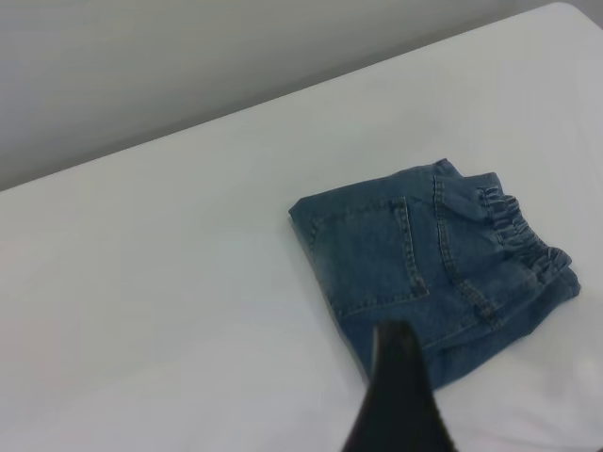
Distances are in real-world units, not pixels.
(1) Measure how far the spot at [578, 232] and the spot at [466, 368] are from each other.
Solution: The distance is about 25.6 cm.
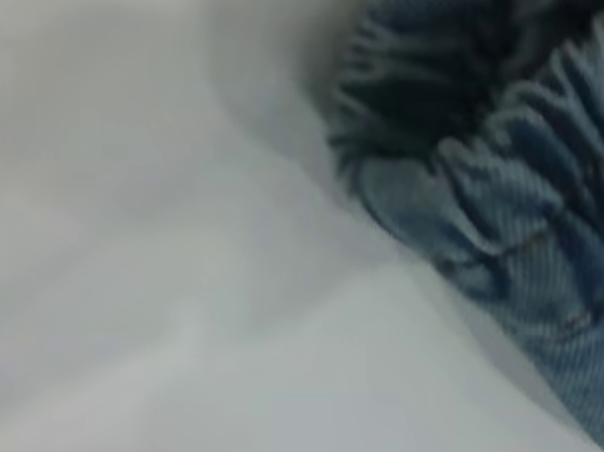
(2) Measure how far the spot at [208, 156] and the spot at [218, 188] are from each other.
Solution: The distance is about 0.6 cm.
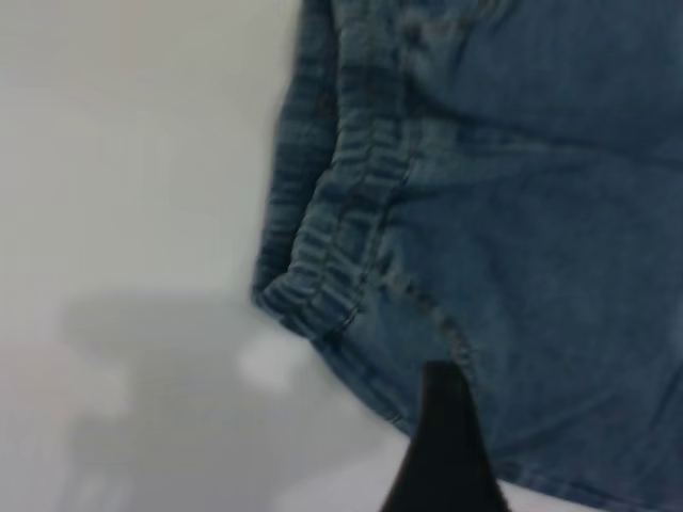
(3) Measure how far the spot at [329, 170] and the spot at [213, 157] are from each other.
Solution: The distance is about 6.5 cm.
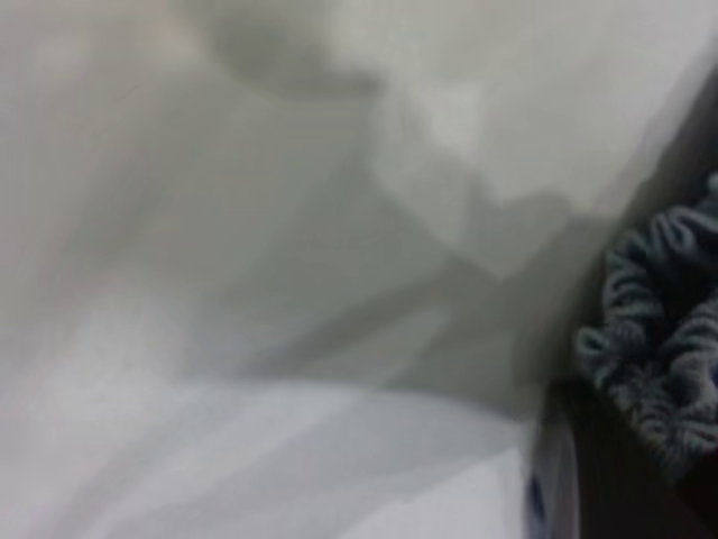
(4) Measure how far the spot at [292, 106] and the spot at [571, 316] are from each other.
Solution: The distance is about 6.7 cm.
